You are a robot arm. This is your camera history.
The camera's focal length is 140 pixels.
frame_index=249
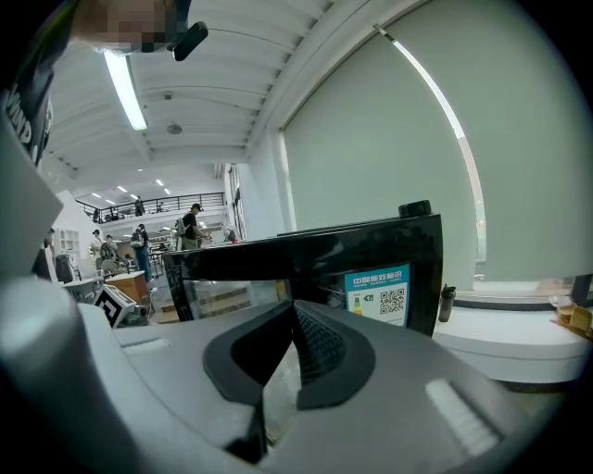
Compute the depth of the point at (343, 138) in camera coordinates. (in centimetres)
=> 121
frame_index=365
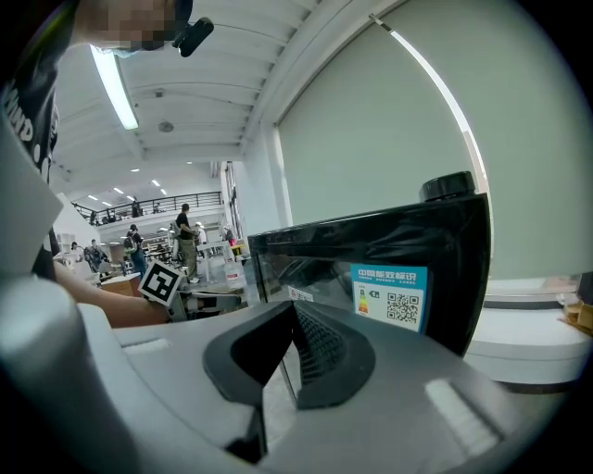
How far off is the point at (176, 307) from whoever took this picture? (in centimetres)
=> 20
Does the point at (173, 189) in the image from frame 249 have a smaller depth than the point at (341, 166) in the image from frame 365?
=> No
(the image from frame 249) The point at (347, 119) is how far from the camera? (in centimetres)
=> 112
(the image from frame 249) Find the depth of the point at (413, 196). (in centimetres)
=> 82
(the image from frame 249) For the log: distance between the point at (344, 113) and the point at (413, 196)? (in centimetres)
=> 107
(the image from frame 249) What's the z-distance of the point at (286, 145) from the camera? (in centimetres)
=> 200
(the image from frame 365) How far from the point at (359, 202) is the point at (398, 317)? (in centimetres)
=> 117
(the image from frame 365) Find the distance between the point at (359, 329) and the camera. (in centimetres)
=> 6
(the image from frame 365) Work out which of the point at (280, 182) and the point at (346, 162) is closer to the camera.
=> point at (346, 162)
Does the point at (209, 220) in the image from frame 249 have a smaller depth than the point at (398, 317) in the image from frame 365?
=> No
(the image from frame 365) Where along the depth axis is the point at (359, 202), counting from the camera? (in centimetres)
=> 113
